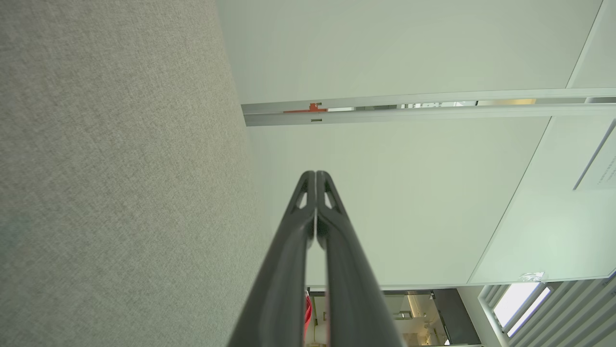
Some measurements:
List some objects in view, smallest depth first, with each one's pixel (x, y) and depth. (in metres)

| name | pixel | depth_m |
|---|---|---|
| white panel | [278, 50] | 0.640 |
| white panel | [423, 200] | 0.899 |

